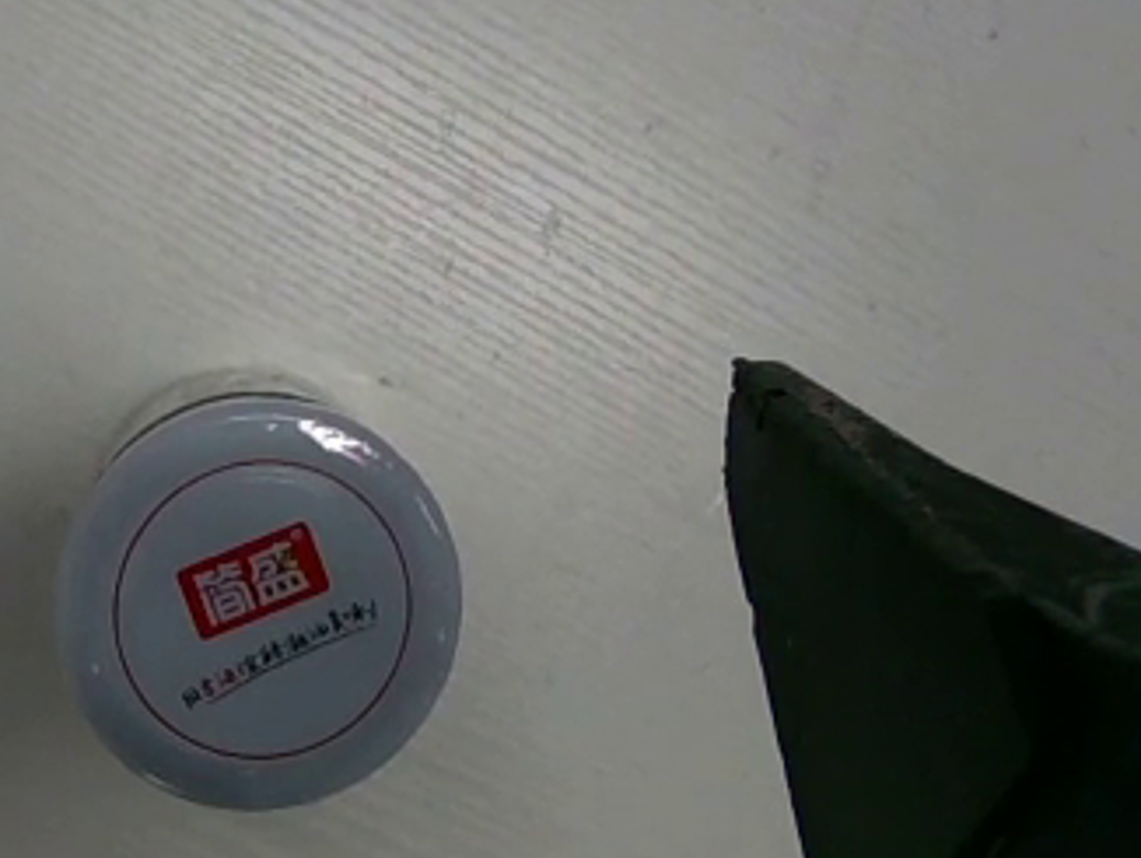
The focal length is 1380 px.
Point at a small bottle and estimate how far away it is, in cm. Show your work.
Pixel: (260, 569)
Opposite edges: (169, 785), (352, 419)
Size in the image = √((352 - 169)² + (785 - 419)²) = 409 px
Actual size ≈ 6.0 cm
Distance from the camera = focal length · actual size / size in the image = 1380 · 6.0 / 409 = 20.2 cm
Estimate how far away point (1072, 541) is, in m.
0.092
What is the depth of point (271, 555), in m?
0.204
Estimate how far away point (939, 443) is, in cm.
32.3
